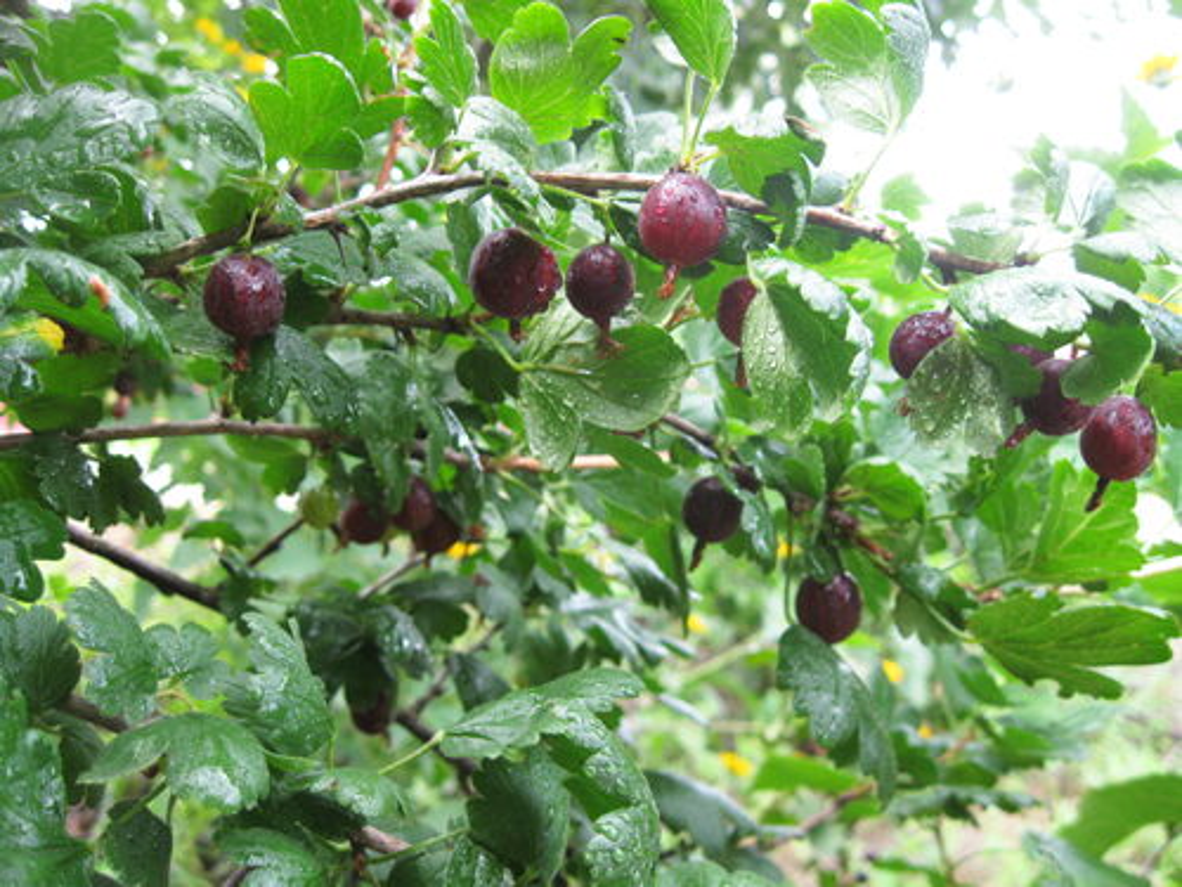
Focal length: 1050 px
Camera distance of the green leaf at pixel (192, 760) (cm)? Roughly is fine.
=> 17 cm
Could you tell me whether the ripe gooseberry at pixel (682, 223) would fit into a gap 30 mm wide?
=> Yes
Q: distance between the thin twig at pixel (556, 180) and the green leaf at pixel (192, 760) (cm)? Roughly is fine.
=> 13 cm
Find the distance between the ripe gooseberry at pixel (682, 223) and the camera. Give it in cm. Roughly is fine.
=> 19 cm
